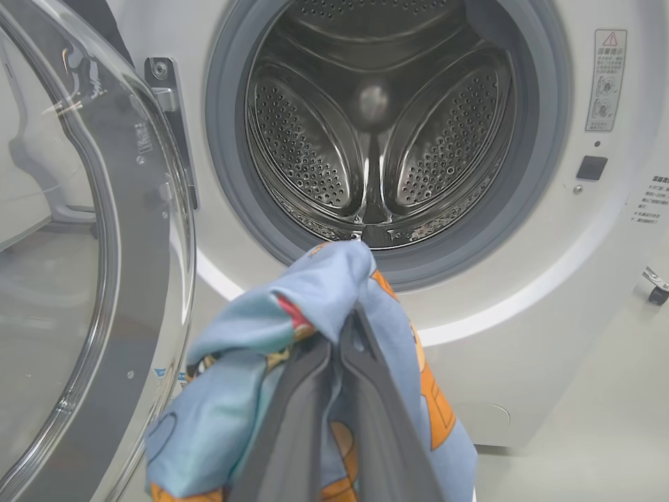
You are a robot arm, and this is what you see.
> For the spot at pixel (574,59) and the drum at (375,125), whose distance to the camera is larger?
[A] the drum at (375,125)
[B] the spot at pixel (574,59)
[A] the drum at (375,125)
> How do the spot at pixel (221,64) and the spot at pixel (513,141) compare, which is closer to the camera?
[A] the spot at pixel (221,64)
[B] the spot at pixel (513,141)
[A] the spot at pixel (221,64)
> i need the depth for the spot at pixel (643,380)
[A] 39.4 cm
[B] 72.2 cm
[B] 72.2 cm
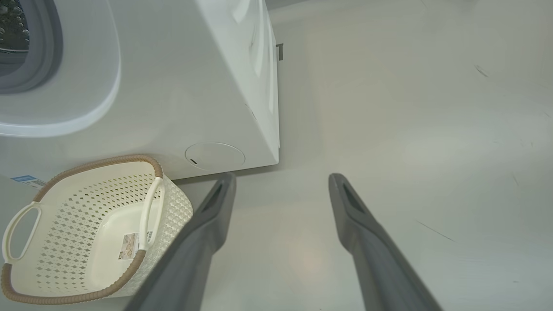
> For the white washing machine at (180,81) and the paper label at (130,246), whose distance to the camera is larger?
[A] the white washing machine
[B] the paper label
[B] the paper label
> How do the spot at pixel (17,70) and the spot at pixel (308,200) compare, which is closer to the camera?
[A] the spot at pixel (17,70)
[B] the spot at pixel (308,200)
[A] the spot at pixel (17,70)
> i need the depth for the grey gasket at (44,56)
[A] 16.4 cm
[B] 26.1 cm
[B] 26.1 cm
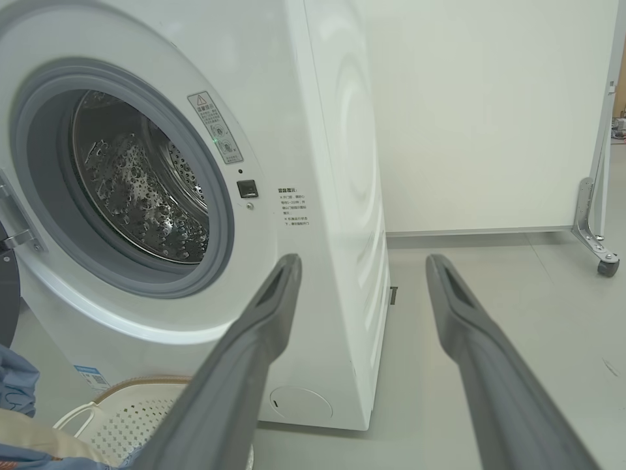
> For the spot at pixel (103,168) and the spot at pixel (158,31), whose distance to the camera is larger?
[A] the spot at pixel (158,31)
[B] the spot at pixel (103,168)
[B] the spot at pixel (103,168)
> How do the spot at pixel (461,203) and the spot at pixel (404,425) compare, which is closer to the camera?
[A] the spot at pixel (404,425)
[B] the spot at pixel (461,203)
[A] the spot at pixel (404,425)
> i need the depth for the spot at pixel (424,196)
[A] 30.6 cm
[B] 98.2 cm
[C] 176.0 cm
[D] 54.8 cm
[B] 98.2 cm
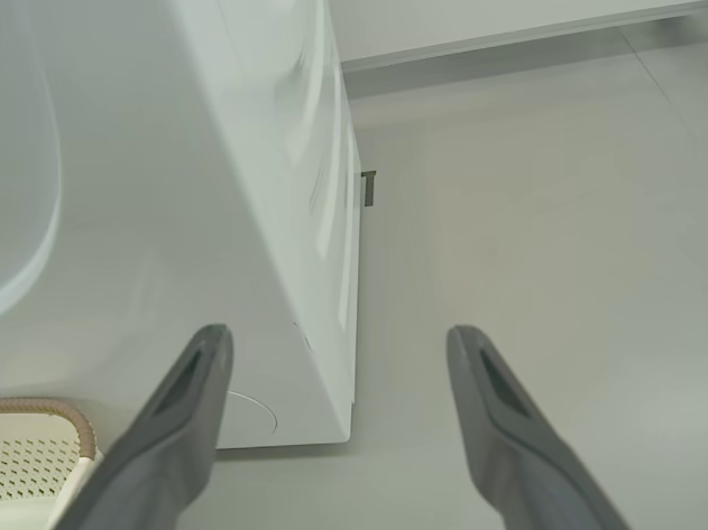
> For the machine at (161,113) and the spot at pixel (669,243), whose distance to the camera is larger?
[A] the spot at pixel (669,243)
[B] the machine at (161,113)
[A] the spot at pixel (669,243)
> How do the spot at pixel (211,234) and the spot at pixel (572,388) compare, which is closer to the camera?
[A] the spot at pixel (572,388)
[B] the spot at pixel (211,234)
[B] the spot at pixel (211,234)
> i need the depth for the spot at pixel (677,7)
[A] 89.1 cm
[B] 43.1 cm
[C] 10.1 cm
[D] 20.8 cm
[A] 89.1 cm
